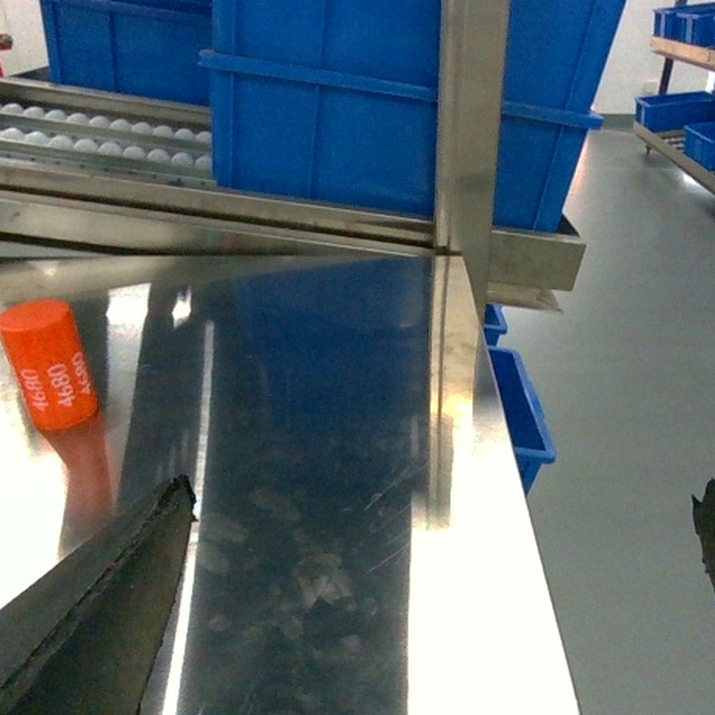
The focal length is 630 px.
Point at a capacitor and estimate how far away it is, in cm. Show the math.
Position in the image: (47, 365)
Edge pixels: (29, 302), (71, 428)
Span in pixels = √((71 - 29)² + (428 - 302)²) = 133 px
Physical span ≈ 9.4 cm
Distance = focal length · physical span / span in pixels = 630 · 9.4 / 133 = 44.5 cm
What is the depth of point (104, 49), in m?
1.137
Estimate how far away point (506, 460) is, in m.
0.428
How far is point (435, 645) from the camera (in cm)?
30.5
